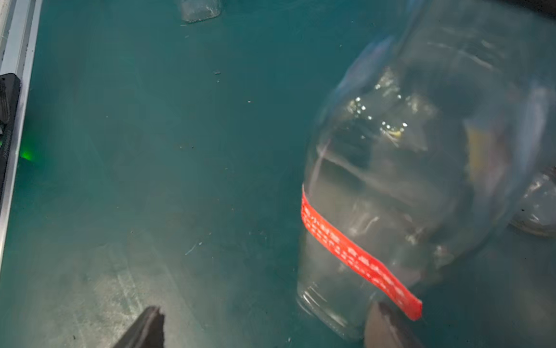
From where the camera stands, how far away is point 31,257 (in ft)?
0.92

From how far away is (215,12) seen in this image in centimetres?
41.9

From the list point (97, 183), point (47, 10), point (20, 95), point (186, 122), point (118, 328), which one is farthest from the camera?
point (47, 10)

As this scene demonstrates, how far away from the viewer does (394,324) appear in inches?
3.49

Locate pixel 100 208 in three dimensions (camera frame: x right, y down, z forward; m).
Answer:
(-0.168, 0.030, 0.300)

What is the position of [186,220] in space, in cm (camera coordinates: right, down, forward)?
(-8.4, 3.7, 29.3)

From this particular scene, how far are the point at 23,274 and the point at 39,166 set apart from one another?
0.10m

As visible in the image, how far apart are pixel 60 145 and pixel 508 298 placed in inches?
16.86

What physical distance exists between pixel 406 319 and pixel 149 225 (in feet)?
0.72

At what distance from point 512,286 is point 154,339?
276mm

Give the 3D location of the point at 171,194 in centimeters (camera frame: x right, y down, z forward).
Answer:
(-10.2, 1.6, 30.5)

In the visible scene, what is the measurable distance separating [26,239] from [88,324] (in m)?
0.10

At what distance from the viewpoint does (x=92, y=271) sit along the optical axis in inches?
10.82

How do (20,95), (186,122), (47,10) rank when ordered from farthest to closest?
(47,10) → (20,95) → (186,122)

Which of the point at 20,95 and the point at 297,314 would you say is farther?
the point at 20,95

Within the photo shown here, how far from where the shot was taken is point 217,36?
40.6 centimetres

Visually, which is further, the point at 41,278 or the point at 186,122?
the point at 186,122

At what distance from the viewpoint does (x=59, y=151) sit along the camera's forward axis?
331 millimetres

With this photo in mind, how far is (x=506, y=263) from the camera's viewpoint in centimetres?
27.2

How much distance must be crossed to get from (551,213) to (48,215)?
0.45m

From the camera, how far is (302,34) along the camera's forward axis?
402 millimetres

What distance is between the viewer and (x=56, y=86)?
1.229 ft

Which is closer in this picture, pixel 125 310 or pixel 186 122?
pixel 125 310
